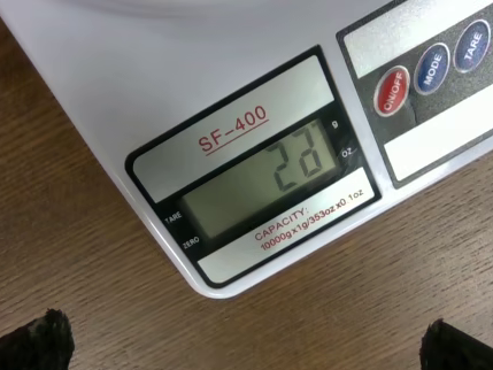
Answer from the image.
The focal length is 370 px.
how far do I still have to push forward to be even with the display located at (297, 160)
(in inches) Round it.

around 2 inches

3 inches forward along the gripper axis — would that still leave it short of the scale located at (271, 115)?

no

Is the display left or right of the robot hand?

right

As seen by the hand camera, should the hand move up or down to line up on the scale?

up

